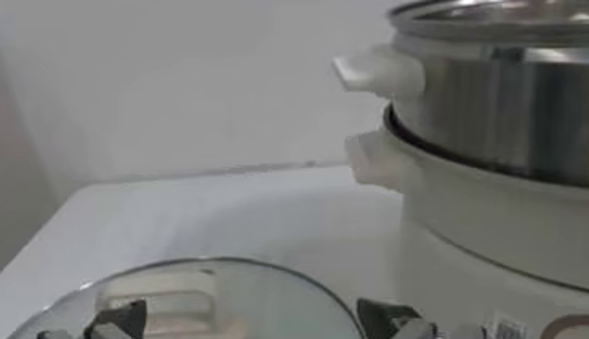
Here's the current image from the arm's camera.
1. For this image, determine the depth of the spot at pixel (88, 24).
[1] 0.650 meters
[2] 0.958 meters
1
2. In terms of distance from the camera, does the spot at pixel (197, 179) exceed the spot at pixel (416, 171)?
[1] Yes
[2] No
1
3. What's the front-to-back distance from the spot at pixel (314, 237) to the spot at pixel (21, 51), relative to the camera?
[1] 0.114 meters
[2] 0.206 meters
1
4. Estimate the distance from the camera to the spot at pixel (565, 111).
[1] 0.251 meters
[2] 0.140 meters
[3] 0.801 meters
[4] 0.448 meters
1
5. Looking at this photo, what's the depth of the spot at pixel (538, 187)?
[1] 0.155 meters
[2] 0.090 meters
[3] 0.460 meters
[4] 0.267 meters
4
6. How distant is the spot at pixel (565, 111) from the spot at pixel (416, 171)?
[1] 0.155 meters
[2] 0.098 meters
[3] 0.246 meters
2
